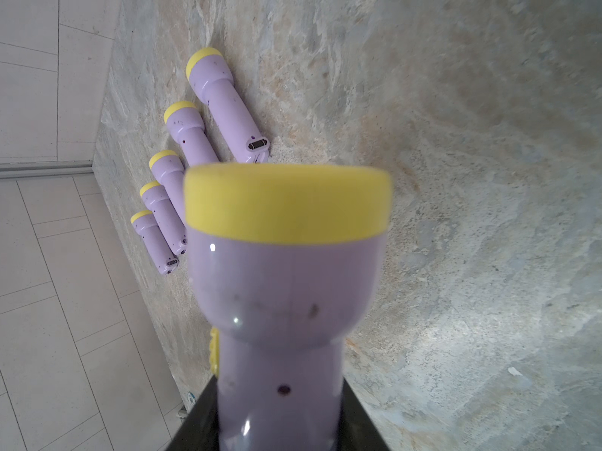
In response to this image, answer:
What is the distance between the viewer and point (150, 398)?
645 mm

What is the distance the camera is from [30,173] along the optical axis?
621mm

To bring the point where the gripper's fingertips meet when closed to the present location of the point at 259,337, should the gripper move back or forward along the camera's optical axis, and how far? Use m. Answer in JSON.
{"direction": "back", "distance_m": 0.037}

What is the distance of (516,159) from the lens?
0.174 metres

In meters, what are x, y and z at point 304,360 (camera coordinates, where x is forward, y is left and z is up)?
(0.059, -0.001, -0.030)

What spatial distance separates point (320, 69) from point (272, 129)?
0.073 metres

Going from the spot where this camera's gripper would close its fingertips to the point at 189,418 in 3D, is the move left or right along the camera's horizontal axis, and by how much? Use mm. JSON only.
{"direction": "left", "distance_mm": 20}

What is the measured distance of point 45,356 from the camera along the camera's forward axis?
531 mm

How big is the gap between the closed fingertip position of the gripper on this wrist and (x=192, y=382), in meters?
0.614

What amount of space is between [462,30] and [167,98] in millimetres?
388

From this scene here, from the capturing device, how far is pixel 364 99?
218 mm

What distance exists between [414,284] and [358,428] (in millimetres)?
178

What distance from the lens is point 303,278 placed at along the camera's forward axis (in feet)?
0.175

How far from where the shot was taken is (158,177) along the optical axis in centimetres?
37.5

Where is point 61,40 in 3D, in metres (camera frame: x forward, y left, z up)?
(0.408, 0.415, 0.299)

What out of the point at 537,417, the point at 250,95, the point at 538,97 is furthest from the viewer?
the point at 250,95

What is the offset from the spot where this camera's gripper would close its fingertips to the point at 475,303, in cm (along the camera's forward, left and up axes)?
(10.9, -13.8, 0.1)

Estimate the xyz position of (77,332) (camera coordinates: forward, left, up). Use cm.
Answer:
(58.8, 59.0, -26.3)

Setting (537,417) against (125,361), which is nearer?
(537,417)

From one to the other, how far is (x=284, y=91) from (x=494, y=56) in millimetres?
164

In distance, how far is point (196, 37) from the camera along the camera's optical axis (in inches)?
12.75

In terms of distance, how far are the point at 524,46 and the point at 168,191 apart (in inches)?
15.47

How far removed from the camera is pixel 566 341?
17.6cm

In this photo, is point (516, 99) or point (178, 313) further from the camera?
point (178, 313)

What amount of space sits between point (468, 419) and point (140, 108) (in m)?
0.607

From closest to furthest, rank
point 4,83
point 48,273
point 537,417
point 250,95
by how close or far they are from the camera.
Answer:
1. point 537,417
2. point 250,95
3. point 4,83
4. point 48,273

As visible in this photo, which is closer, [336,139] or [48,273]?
[336,139]
